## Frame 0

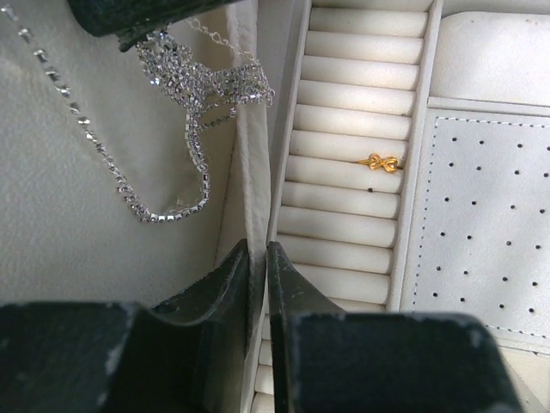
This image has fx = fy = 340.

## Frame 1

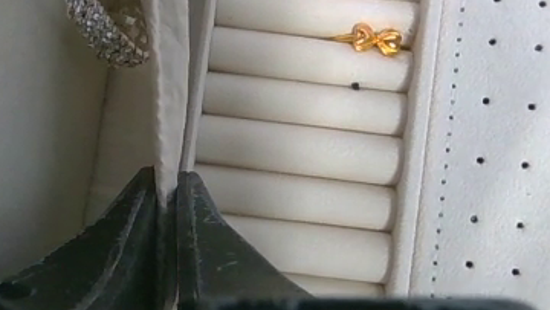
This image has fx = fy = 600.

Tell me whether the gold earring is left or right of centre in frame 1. right
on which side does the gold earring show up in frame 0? right
